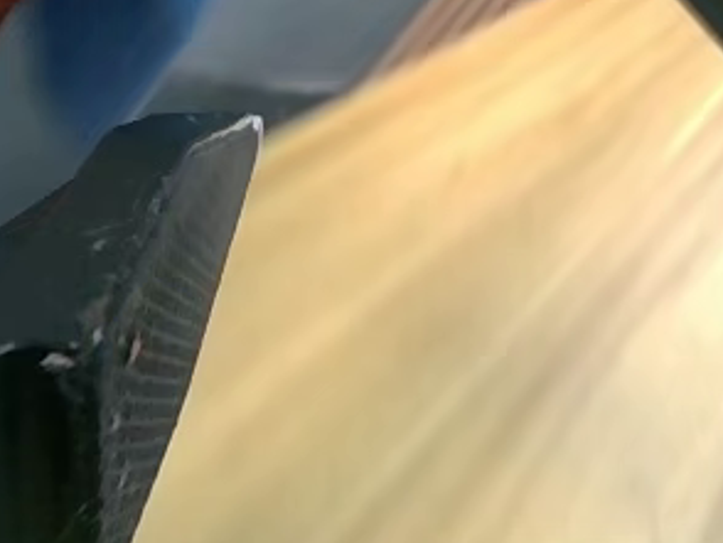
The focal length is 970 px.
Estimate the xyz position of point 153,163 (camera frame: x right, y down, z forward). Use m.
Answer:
(-0.017, -0.009, 0.082)

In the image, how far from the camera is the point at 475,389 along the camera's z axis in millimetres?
335

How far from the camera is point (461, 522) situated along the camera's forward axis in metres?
0.304

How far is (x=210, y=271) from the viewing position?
93 mm

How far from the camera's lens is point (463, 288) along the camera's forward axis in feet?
1.185

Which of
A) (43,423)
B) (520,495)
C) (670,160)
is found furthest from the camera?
(670,160)

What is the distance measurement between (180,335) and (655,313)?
1.090 ft

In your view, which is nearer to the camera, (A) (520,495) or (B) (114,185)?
(B) (114,185)

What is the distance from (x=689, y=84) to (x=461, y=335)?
23.9 cm

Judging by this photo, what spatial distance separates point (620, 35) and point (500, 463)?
11.14 inches

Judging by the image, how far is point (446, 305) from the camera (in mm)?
354

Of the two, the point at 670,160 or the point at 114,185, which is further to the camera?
the point at 670,160

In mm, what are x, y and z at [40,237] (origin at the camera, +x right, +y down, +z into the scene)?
(-23, -3, 74)

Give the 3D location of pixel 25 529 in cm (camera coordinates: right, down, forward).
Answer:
(-2.2, 1.7, 7.2)

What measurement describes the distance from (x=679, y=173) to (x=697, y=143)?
0.095ft

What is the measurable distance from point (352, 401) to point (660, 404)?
0.399 ft

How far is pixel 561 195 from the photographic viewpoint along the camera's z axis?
41.2 centimetres

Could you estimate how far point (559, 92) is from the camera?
46.0cm

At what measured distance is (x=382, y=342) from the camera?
33.4 centimetres

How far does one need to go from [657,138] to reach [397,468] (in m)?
0.238

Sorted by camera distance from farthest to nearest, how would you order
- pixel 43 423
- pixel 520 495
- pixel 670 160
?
1. pixel 670 160
2. pixel 520 495
3. pixel 43 423

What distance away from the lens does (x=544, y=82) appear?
463 mm

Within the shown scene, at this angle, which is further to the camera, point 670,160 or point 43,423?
point 670,160
